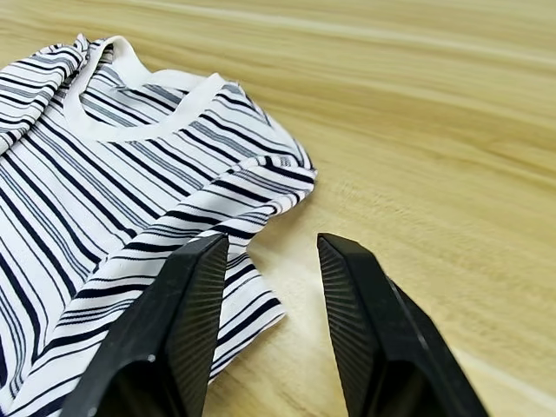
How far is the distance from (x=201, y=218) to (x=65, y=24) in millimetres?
374

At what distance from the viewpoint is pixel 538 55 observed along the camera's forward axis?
7.13 inches

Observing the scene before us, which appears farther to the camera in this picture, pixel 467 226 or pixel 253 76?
pixel 253 76

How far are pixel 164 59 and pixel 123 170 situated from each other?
0.439 ft

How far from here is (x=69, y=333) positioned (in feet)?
0.34

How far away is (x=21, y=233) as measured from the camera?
150 mm

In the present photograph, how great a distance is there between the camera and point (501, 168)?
13.6cm

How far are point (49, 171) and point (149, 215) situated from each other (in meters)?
0.09

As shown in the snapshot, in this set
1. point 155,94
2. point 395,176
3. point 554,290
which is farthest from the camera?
point 155,94

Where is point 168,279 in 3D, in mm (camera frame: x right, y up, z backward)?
(-28, -14, -67)

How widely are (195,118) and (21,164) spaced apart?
0.13 metres

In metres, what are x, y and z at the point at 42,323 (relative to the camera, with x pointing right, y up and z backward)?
(-0.111, -0.047, -0.123)

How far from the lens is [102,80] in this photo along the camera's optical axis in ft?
0.72

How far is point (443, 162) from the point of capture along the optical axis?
0.14 meters

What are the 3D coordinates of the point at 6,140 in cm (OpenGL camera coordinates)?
(-20.2, 6.2, -19.2)

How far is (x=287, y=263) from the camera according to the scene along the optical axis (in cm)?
12.5

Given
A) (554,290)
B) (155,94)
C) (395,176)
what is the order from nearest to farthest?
(554,290) → (395,176) → (155,94)

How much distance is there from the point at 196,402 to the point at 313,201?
0.10m

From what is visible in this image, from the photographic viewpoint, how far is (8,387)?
0.11 m

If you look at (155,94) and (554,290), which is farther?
(155,94)

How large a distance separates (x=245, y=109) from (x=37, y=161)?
0.489 ft

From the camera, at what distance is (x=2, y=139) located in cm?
19.0
